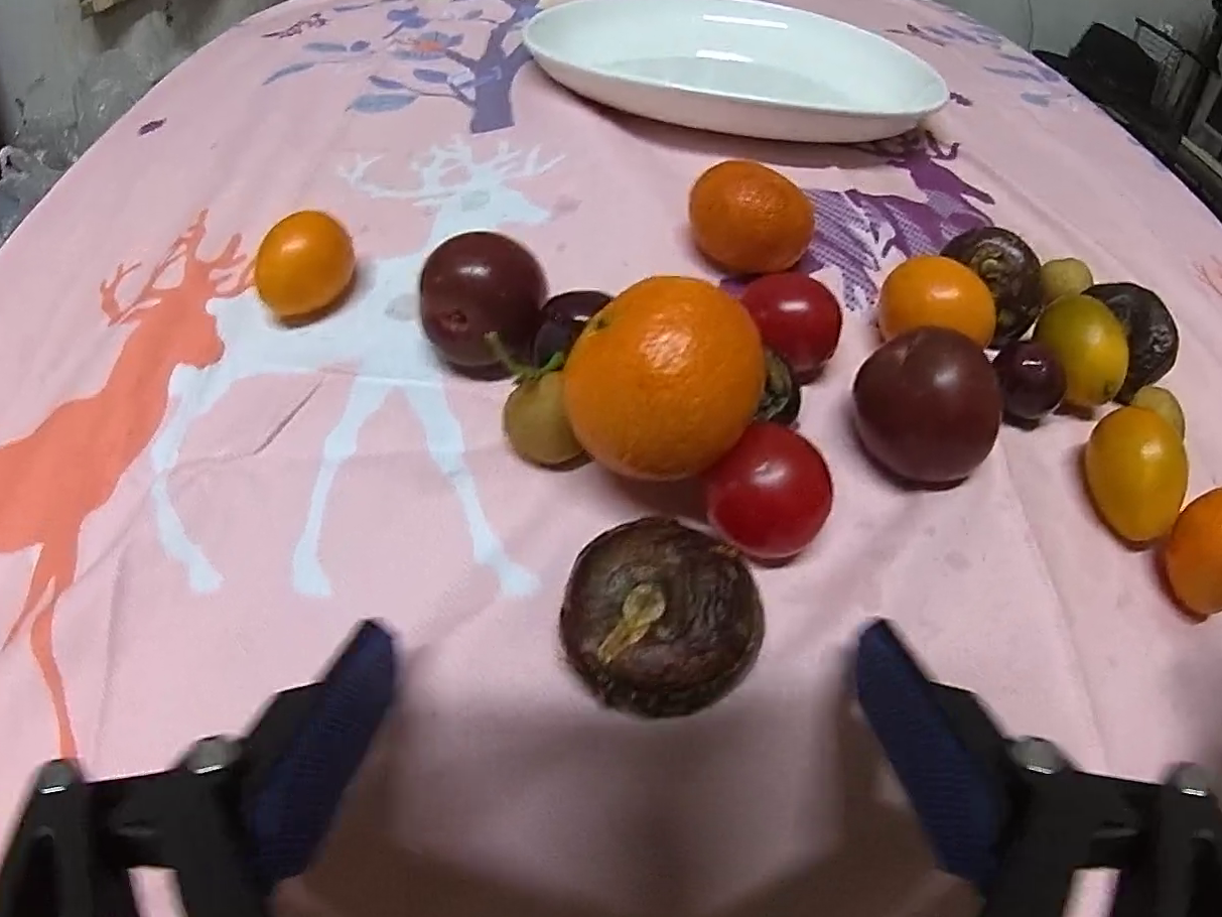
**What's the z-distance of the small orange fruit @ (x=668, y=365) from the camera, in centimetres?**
11.8 centimetres.

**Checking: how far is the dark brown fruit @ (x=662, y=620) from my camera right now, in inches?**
4.5 inches.

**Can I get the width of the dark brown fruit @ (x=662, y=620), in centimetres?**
4.0 centimetres.

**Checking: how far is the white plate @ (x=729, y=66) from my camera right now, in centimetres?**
33.7 centimetres.

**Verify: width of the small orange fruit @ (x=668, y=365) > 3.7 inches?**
Nope.

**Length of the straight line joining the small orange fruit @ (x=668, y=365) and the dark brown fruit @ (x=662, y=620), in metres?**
0.049 metres.

